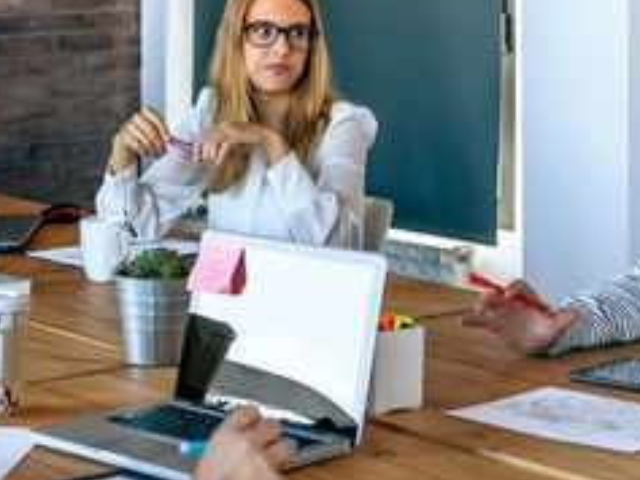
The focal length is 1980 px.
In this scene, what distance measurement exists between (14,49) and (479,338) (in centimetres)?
394

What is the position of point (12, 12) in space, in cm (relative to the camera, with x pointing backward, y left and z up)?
(-671, 103, 77)

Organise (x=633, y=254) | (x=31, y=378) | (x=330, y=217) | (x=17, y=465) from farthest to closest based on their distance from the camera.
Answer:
(x=633, y=254) > (x=330, y=217) > (x=31, y=378) > (x=17, y=465)

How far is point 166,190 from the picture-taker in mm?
4017

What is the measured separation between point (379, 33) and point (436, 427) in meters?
3.40

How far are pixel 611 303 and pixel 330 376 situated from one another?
2.57ft

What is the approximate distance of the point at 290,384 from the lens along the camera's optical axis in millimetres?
2457

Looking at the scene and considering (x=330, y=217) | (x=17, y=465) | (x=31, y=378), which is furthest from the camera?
(x=330, y=217)

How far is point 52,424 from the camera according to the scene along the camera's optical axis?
2.51 m

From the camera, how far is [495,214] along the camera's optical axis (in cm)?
552

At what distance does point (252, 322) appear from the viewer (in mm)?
2502

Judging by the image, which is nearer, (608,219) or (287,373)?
(287,373)

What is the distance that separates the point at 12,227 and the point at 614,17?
1.69 m

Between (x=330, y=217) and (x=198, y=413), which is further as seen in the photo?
(x=330, y=217)

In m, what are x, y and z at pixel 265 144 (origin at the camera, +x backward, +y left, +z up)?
(-3.75, 0.10, 0.18)

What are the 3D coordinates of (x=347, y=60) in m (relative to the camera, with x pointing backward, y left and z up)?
(-5.98, -0.08, 0.54)

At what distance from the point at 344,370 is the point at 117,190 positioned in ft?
5.47

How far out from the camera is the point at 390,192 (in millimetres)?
5899

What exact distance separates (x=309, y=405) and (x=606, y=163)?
112 inches

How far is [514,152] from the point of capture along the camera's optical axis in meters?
5.44

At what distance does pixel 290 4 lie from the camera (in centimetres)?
391

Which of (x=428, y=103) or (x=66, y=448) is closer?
(x=66, y=448)

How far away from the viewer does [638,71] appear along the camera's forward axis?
5.06 m
